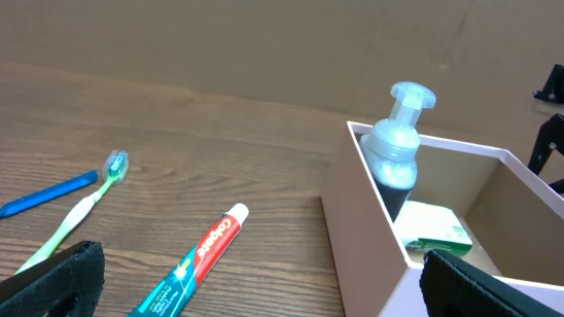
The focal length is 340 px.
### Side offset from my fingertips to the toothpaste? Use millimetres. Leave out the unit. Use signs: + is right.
-74

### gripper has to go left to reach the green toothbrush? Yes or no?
yes

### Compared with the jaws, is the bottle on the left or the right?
right

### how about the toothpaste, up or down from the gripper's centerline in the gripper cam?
down

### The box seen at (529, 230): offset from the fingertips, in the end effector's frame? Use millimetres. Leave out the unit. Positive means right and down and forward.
(257, 142, 178)

